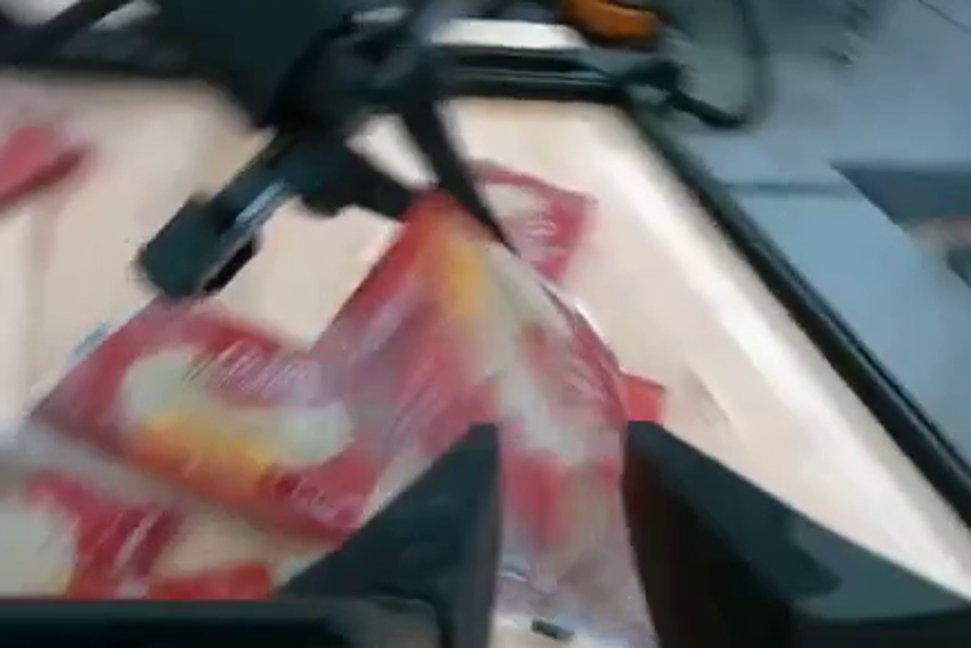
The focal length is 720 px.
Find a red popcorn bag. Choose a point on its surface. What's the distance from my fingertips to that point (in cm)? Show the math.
Where the fingertips would meet: at (558, 448), depth ≈ 10.9 cm
Red popcorn bag: at (190, 397), depth ≈ 35.0 cm
Forward = object depth − fingertip depth = 35.0 − 10.9 = 24.1 cm
Right of the fingertips ≈ -15.5 cm
Down from the fingertips ≈ 1.6 cm
Straight-line distance = √(forward² + right² + down²) = √(24.1² + (-15.5)² + 1.6²) = 28.7 cm
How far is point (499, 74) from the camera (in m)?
0.678
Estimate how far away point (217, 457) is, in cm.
32.9
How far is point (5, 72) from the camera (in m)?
0.527
